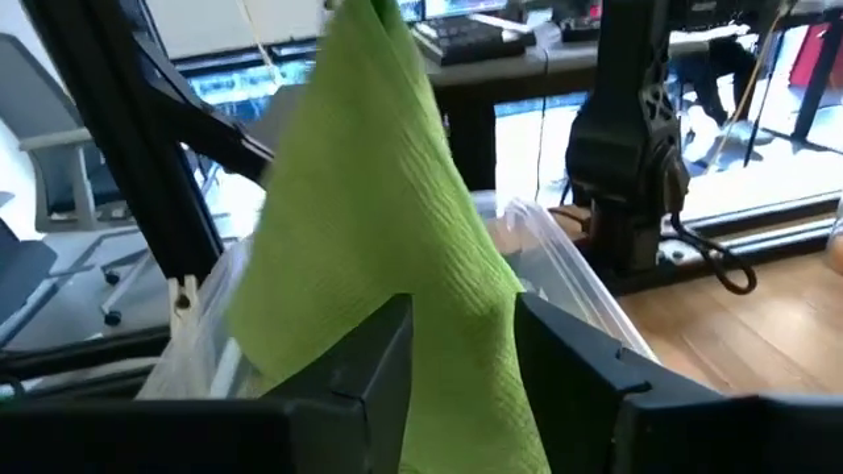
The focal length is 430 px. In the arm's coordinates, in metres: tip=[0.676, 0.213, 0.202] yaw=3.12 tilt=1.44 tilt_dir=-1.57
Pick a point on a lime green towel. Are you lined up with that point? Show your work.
Lime green towel: at (383, 198)
Going straight down, the gripper lands at: (477, 363)
Error right in the image ≈ -0.019 m
Error up in the image ≈ 0.022 m
Image right, in the arm's axes = (cos(yaw), sin(yaw)) = (cos(3.12), sin(3.12)) = (-1.000, 0.022)
Image up, in the arm's axes = (-sin(yaw), cos(yaw)) = (-0.022, -1.000)
Move = error right × image right + error up × image up = -0.019 × (-1.000, 0.022) + 0.022 × (-0.022, -1.000) = (0.019, -0.022) m
New position = tip + move = (0.676, 0.213) + (0.019, -0.022) = (0.695, 0.191) m
Distance to move = √(0.019² + (-0.022)²) = 0.029 m
Lined up (within 0.02 m)? 0.029 ≥ 0.02, so no
